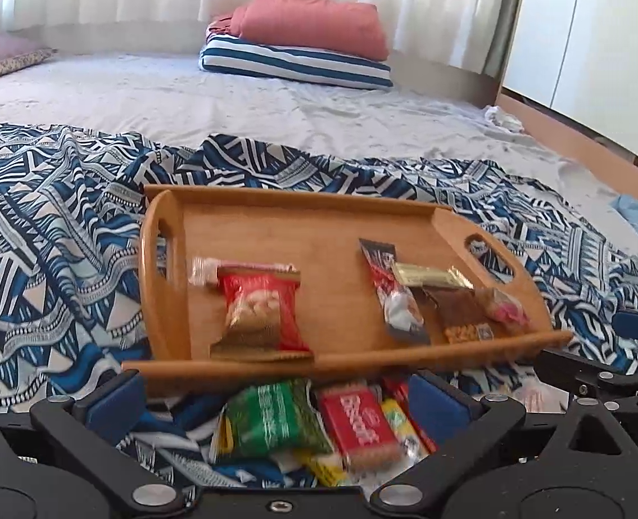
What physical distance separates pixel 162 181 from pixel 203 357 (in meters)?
0.26

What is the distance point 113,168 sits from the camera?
475mm

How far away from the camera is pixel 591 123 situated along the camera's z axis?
1132 millimetres

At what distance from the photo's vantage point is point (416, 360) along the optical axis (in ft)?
0.92

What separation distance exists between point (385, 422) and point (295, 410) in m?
0.06

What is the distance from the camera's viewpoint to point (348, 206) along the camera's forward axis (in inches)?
19.15

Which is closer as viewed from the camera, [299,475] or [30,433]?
[30,433]

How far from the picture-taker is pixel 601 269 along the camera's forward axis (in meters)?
0.55

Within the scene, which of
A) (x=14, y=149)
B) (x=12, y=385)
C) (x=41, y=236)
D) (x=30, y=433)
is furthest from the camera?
(x=14, y=149)

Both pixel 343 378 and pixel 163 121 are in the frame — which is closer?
pixel 343 378

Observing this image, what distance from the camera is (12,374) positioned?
206 millimetres

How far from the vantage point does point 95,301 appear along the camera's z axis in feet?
0.93

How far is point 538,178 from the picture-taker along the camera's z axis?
86.3 cm

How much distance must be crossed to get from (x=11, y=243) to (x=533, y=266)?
0.55 meters

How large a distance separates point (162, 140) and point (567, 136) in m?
1.33

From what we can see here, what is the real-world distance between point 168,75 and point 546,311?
3.698ft

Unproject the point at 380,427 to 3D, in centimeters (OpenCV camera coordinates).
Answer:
(3.7, 9.6, 22.8)

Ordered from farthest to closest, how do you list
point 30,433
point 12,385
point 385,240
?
1. point 385,240
2. point 12,385
3. point 30,433

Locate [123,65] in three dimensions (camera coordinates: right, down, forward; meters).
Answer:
(-0.620, -0.639, 1.153)

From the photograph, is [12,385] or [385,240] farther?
[385,240]

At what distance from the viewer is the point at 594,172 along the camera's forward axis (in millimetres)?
1145

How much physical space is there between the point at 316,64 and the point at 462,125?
0.49m

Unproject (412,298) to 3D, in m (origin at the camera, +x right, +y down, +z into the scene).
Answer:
(0.075, 0.031, 0.327)
